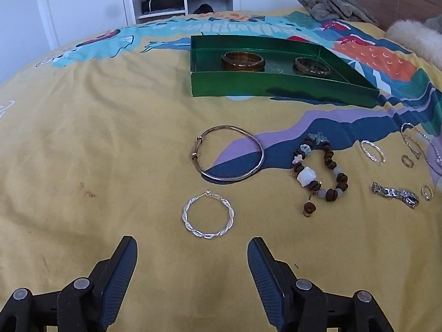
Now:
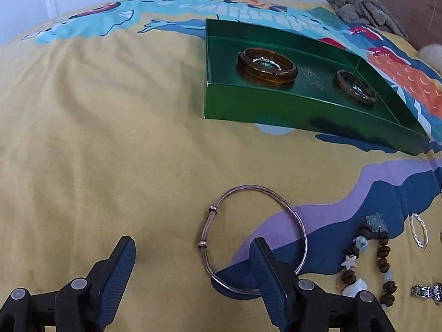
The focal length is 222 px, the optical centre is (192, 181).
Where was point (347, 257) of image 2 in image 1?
[295, 156]
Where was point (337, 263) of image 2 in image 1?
[288, 162]
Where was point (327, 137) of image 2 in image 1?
[279, 98]
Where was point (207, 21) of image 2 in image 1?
[192, 37]
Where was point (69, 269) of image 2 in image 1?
[110, 178]
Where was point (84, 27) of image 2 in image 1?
[94, 51]
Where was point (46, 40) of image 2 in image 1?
[64, 63]
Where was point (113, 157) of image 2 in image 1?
[136, 122]
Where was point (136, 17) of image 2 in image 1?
[136, 41]
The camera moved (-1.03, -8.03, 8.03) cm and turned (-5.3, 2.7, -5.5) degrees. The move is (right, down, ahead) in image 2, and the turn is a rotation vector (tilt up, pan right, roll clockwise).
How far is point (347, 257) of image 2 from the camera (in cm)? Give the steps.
In image 1: (295, 156)
Lens distortion: too large to triangulate
Depth by eye ≈ 11.1 cm
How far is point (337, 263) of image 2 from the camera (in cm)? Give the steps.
In image 1: (288, 162)
Lens distortion: too large to triangulate
Depth by eye ≈ 11.3 cm
